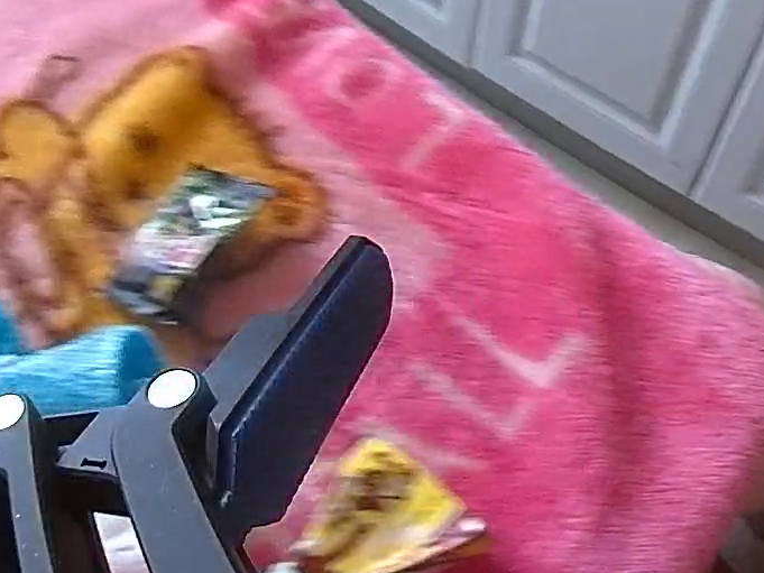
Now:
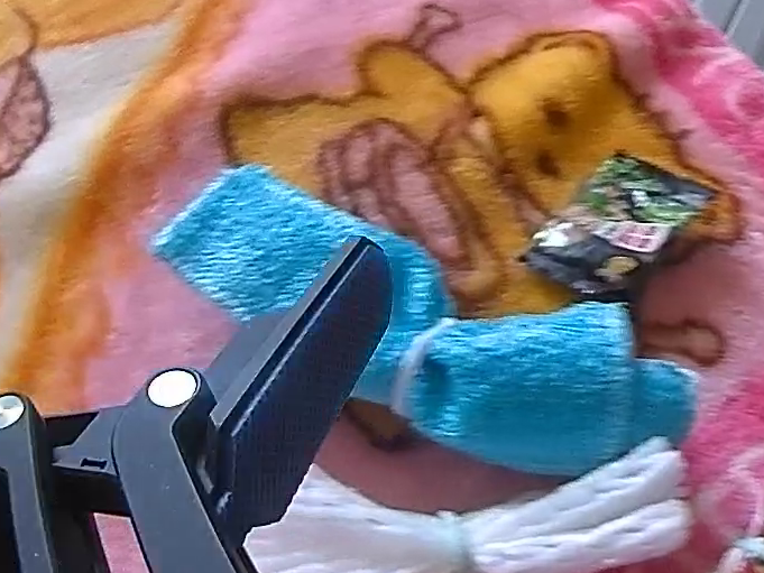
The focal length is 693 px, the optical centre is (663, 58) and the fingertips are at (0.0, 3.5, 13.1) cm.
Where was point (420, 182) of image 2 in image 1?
[29, 231]
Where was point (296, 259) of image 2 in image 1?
out of view
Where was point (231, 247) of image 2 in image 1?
out of view
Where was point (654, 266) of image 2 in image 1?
[207, 279]
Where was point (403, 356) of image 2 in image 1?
out of view
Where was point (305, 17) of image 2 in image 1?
out of view
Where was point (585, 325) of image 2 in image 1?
[84, 350]
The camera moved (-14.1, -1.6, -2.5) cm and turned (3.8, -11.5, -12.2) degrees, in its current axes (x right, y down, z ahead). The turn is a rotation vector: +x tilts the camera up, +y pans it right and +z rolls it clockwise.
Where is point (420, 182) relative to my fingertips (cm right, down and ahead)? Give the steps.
Match in image 1: (29, 231)
Lens distortion: too large to triangulate
Depth ~ 26.9 cm
Right of the camera ~ -10.0 cm
Down from the camera ~ 5.1 cm
From the fingertips = (right, down, depth) - fingertips = (-10.0, 5.1, 26.9) - (0.0, 3.5, 13.1) = (-10.0, 1.6, 13.8) cm
Between the fingers? no
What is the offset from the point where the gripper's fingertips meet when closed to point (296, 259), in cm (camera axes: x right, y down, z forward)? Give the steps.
Match in image 1: out of view, so can't triangulate
Depth ~ 18.1 cm
Right of the camera ~ -11.0 cm
Down from the camera ~ 6.1 cm
From the fingertips = (right, down, depth) - fingertips = (-11.0, 6.1, 18.1) - (0.0, 3.5, 13.1) = (-11.0, 2.6, 5.0) cm
Between the fingers? no
